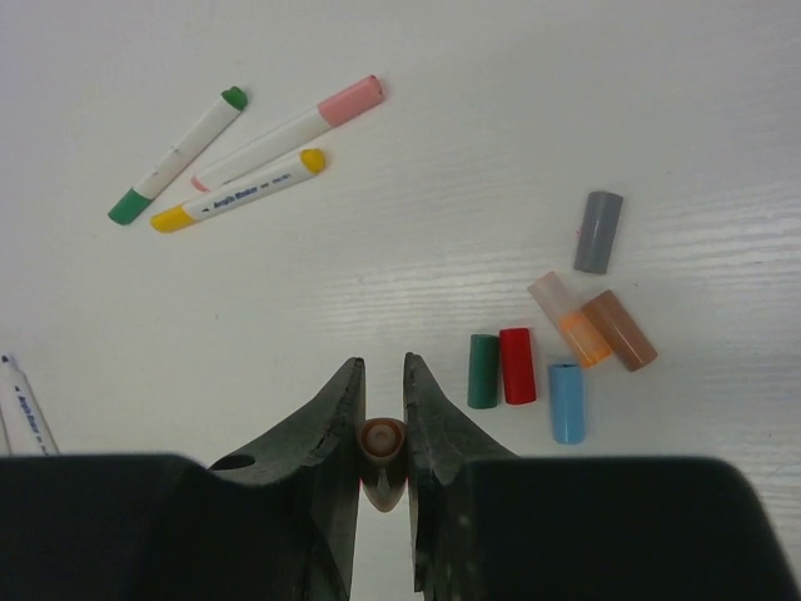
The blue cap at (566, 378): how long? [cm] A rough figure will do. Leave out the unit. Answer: 3
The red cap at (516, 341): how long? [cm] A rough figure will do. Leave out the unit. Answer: 3
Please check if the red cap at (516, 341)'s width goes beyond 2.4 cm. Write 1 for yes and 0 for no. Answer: 0
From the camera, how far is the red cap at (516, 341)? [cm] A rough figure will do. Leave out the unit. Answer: 20
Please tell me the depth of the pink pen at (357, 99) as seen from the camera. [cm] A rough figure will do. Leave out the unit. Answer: 23
